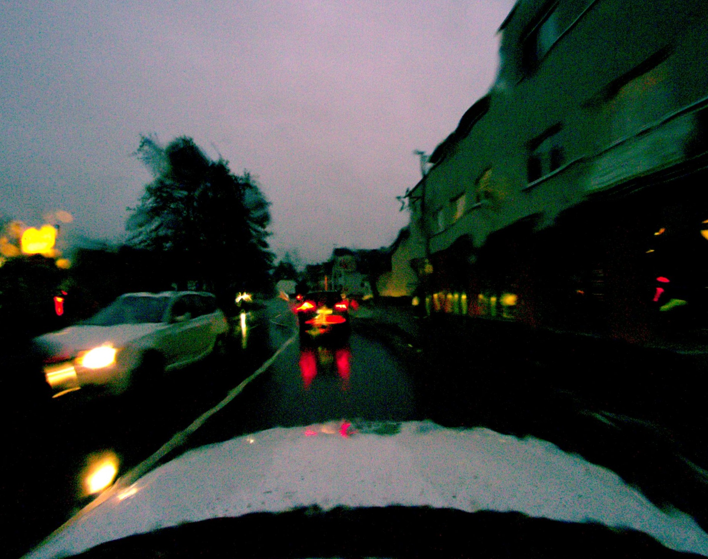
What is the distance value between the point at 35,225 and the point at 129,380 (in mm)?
24456

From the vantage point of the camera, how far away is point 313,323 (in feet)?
41.2

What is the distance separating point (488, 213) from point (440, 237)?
18.6 feet

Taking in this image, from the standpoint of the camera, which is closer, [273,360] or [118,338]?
[118,338]

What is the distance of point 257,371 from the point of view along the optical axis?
710 centimetres

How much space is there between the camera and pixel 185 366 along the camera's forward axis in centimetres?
650

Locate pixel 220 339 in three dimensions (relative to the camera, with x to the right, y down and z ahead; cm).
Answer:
(-297, 133, 825)

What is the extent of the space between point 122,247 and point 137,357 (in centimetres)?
3353

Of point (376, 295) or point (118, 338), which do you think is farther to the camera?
point (376, 295)

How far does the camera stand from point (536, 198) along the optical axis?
1075 cm

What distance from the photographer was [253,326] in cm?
1781

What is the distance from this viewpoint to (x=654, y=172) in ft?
22.5

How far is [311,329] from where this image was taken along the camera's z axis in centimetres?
1258

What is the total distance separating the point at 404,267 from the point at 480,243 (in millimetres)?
20658

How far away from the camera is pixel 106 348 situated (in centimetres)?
492

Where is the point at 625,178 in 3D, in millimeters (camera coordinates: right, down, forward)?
(5729, -2101, 7463)

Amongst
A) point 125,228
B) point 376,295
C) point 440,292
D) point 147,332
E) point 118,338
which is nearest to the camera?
point 118,338

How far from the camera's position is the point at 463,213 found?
55.6 ft

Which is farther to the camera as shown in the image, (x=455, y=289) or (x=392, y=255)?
(x=392, y=255)

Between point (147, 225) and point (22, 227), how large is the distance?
1160 centimetres

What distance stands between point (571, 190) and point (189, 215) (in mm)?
34809

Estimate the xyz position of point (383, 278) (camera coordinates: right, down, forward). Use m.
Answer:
(3.30, -0.10, 39.24)

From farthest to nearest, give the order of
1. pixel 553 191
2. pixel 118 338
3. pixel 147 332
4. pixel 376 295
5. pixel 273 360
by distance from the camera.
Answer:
pixel 376 295 > pixel 553 191 > pixel 273 360 > pixel 147 332 > pixel 118 338
